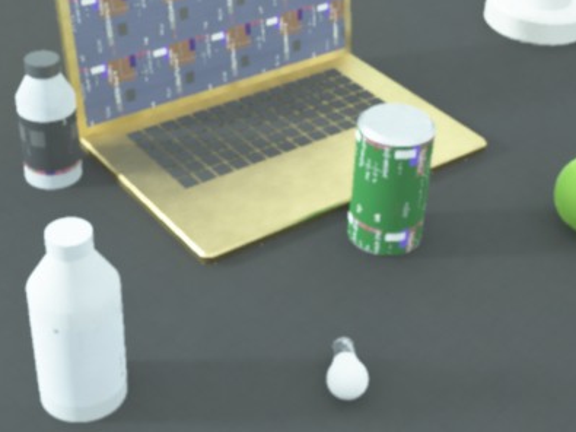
What's the distance between the can at pixel column 391, row 178 and the surface at column 489, row 8? Answer in a sentence.
Taking depth into account, the can at pixel column 391, row 178 and the surface at column 489, row 8 are 51.5 cm apart.
Depth-wise, which is further back, the surface at column 190, row 178 or the bottle at pixel column 78, row 326? Answer in a sentence.
Checking the surface at column 190, row 178 against the bottle at pixel column 78, row 326, the farther from the camera turns out to be the surface at column 190, row 178.
Estimate depth: the laptop at pixel column 223, row 57. Answer in a sentence.
From the lens, the laptop at pixel column 223, row 57 is about 111.4 cm away.
Say which is nearer to the lens: the surface at column 454, row 187 or the bulb at pixel column 346, row 371. Answer in a sentence.
Of the surface at column 454, row 187 and the bulb at pixel column 346, row 371, nearest the camera position is the bulb at pixel column 346, row 371.
Tell me the distance from the viewpoint to the can at pixel column 391, row 178. Answer in a sentence.
The camera is separated from the can at pixel column 391, row 178 by 88.1 cm.
The surface at column 417, row 243 and the surface at column 489, row 8: how much farther off is the second one? Answer in a sentence.
Seen from the camera, the surface at column 489, row 8 lies further off than the surface at column 417, row 243 by about 37.1 cm.
Where along the depth axis is the surface at column 298, row 218, counting from the camera? Answer in a sentence.
The distance from the camera to the surface at column 298, row 218 is 95.6 cm.
